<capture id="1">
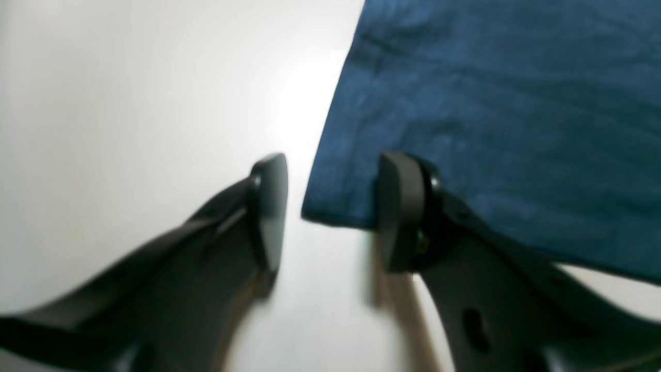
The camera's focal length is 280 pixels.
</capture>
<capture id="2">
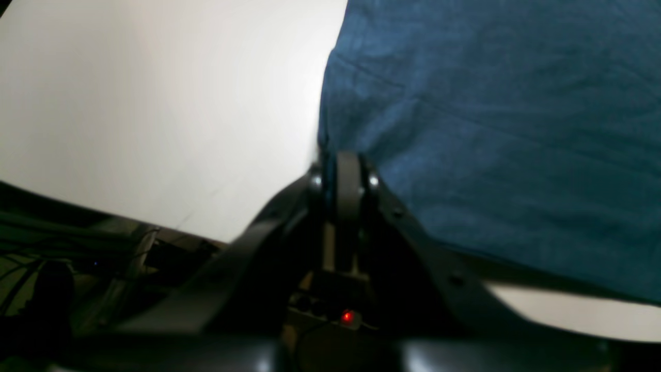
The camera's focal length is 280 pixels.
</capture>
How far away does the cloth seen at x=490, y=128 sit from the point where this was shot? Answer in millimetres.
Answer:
169
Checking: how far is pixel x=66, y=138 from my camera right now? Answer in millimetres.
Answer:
171
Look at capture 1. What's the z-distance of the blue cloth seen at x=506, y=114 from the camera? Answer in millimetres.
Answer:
153
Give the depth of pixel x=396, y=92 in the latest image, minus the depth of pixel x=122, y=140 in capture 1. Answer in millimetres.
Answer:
48
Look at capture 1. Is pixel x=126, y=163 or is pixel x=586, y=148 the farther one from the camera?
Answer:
pixel x=586, y=148
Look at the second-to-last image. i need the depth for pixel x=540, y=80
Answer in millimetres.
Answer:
161
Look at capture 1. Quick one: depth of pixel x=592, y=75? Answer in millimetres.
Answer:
162
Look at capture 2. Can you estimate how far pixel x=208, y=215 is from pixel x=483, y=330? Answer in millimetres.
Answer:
147
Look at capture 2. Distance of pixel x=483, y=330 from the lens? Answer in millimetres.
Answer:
51
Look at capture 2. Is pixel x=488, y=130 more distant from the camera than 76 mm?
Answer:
Yep
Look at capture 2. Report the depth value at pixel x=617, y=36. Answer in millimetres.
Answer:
197
